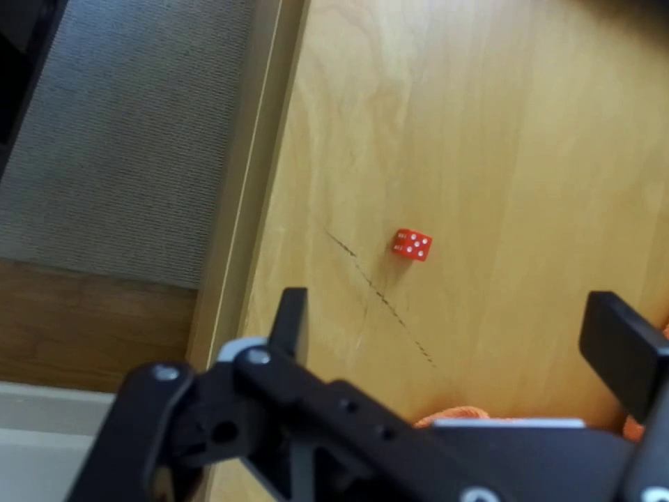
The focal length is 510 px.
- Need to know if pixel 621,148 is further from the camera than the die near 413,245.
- yep
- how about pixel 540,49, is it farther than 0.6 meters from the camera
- nope
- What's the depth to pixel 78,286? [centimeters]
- 101.4 centimeters
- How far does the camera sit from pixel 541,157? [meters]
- 0.324 meters
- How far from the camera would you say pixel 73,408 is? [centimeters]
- 94.8 centimeters
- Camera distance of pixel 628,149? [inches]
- 13.5 inches
